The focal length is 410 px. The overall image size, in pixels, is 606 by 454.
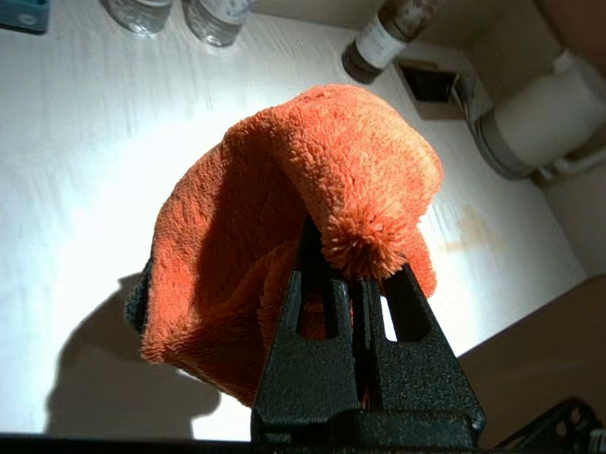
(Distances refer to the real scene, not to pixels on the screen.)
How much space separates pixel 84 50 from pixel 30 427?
1.137 feet

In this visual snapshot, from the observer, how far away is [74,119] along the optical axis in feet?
1.250

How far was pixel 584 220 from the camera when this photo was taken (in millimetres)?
742

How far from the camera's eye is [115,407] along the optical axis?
0.307 metres

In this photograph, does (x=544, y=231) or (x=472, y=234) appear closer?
(x=472, y=234)

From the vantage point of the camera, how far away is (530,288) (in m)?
0.643

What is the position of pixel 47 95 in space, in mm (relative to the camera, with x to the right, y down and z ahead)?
(-235, -121, 378)

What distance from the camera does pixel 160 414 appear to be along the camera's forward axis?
12.59 inches

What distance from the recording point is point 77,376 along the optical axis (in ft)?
0.992

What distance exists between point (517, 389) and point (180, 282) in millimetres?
983

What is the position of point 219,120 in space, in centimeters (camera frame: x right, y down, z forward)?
(-9.5, -12.1, 46.5)

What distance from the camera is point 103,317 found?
12.88 inches

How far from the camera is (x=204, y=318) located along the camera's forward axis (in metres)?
0.129

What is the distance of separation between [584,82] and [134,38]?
2.031 ft

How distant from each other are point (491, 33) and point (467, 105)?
0.649 feet

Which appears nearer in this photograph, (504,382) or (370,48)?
(370,48)

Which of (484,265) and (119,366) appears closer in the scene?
(119,366)

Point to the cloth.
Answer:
[281, 209]
